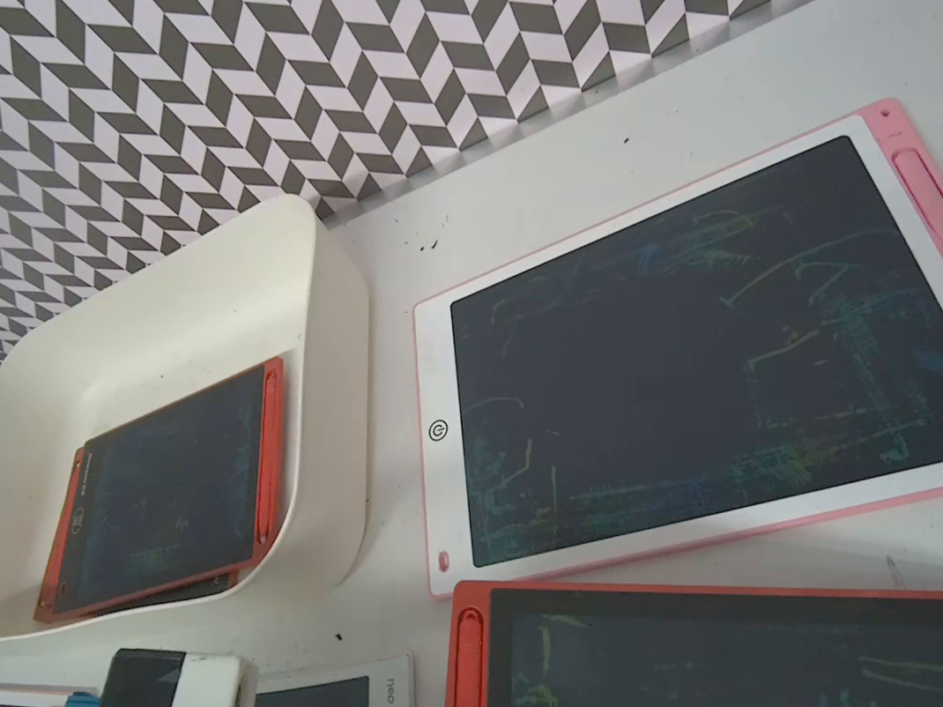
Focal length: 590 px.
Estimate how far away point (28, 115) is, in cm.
45.7
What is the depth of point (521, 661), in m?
0.253
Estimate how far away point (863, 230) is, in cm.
29.0
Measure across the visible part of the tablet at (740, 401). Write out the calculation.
Real size ≈ 19.0 cm
Opposite edges: (696, 183), (767, 528)
Apparent size = √((767 − 696)² + (528 − 183)²) = 352 px
